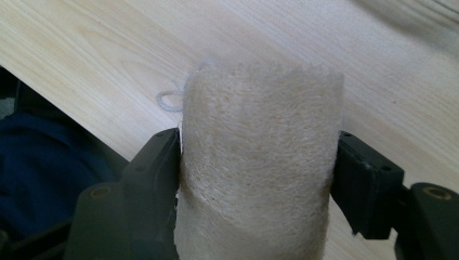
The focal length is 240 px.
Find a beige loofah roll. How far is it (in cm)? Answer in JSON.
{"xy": [262, 111], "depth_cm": 7.3}
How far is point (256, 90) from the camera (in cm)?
7.2
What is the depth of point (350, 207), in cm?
8.1
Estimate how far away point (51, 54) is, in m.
0.189
